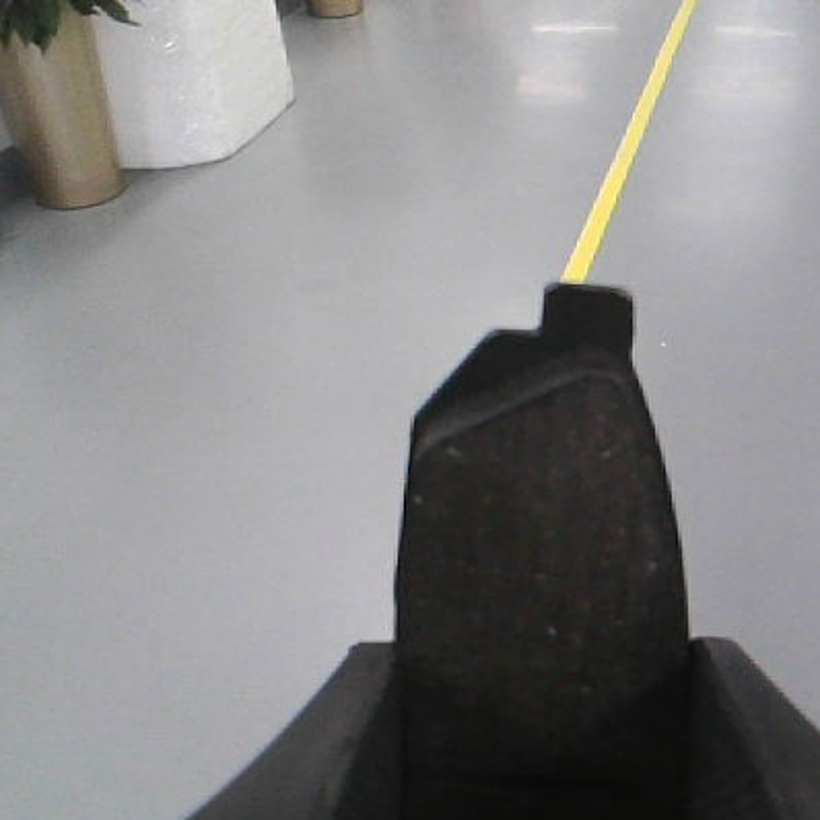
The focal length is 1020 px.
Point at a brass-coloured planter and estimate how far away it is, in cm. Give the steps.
Position in the image: (52, 97)
Opposite edges: (12, 133), (106, 98)
Size in pixels = √((106 − 12)² + (133 − 98)²) = 100 px
Actual size ≈ 25.9 cm
Depth = focal length × actual size ÷ size in pixels = 1020 × 25.9 ÷ 100 = 264.2 cm
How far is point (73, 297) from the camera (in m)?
2.401
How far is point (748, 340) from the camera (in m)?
2.165
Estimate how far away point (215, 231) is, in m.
2.681
